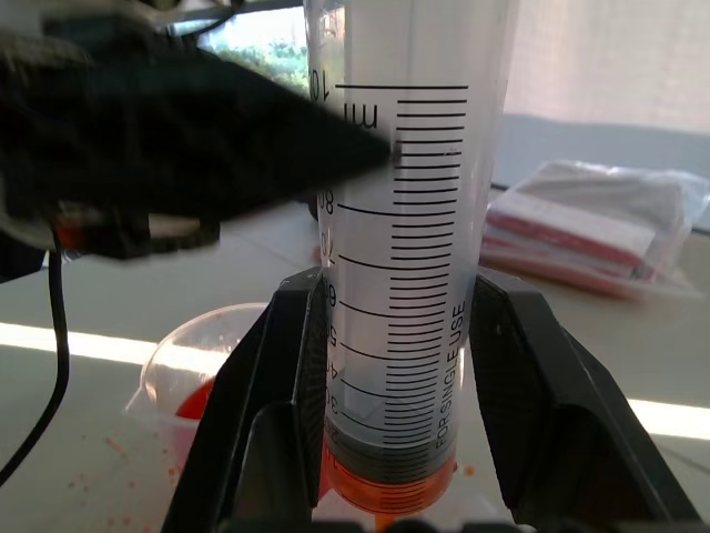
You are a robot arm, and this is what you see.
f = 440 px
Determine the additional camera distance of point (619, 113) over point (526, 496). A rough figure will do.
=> About 647 mm further away.
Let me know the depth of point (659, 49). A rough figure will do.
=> Estimated at 649 mm.
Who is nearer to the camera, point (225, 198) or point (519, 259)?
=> That's point (225, 198).
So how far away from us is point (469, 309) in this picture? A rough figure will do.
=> Depth: 92 mm.
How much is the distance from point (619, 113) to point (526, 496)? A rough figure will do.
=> Looks like 822 mm.
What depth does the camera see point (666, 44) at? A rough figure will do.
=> About 642 mm.
